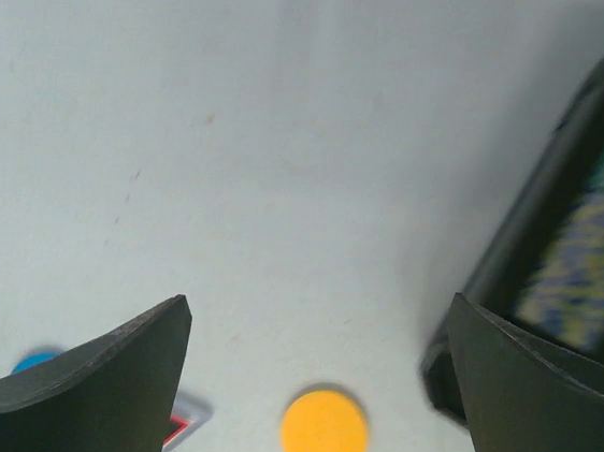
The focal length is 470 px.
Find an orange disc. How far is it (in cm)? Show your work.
Pixel: (325, 433)
Edge pixels: (281, 434), (369, 434)
Size in the image = 369 - 281 = 88 px
Actual size ~ 5.0 cm
Distance = focal length * actual size / size in the image = 470 * 5.0 / 88 = 26.7 cm
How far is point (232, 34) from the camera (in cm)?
29.1
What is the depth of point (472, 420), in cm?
12.6
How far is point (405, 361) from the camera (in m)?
0.27
